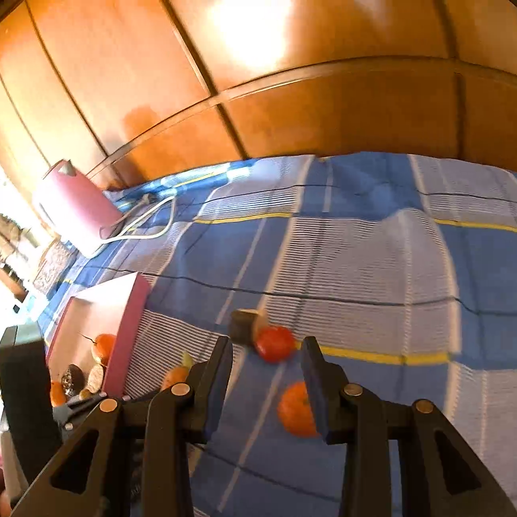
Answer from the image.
Compared with the blue checked cloth at column 442, row 278, is the small red fruit at column 274, row 341 on the right or the left in the picture?
=> left
In the photo, is the pink kettle at column 67, row 200 further right or further left than the blue checked cloth at column 442, row 278?
=> left
Compared with the blue checked cloth at column 442, row 278, is the orange at column 294, row 408 on the right or the left in the picture?
=> left
Does sliding the pink kettle at column 67, row 200 across to the small red fruit at column 274, row 341 bring it closer to the camera or take it farther from the camera?
=> closer
The pink kettle at column 67, row 200 is fixed. To meet it, should the blue checked cloth at column 442, row 278 go farther from the camera or closer to the camera? Reply with one of those two words.
=> farther
Does the small red fruit at column 274, row 341 measure under 2 centimeters across? Write 1 for yes and 0 for no.
=> 0
Is the pink kettle at column 67, row 200 at a larger or smaller distance from the camera than the orange at column 294, row 408? Say farther or closer.
=> farther
